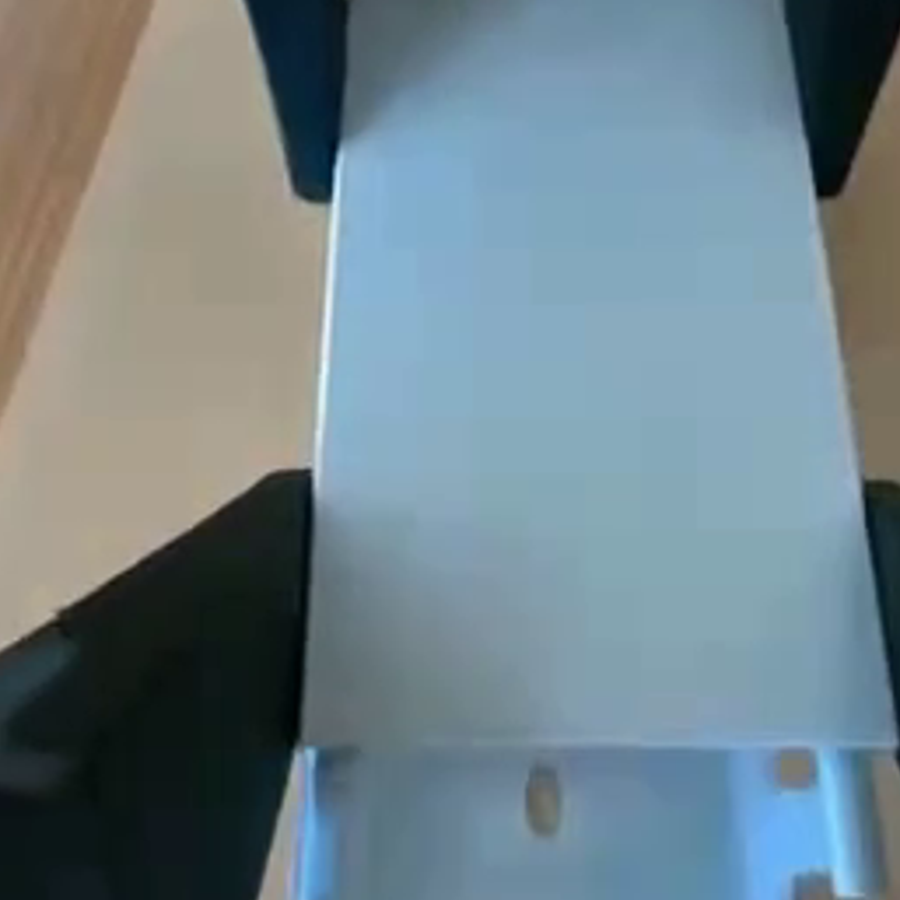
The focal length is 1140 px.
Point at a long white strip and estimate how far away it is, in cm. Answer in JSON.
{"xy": [593, 576], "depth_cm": 9.9}
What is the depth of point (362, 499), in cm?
10.2
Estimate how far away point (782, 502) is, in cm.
10.2
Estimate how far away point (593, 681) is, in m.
0.095
